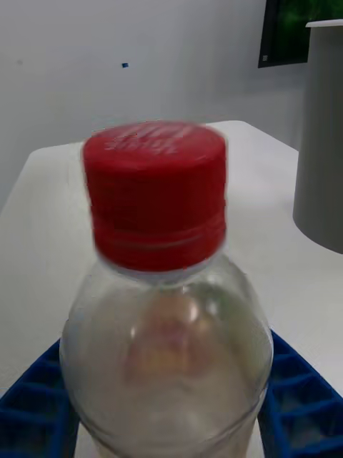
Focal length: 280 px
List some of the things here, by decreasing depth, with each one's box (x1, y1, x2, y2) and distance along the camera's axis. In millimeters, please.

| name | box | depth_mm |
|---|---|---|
| black monitor | [259, 0, 343, 67] | 1235 |
| gray cylindrical container | [294, 19, 343, 253] | 334 |

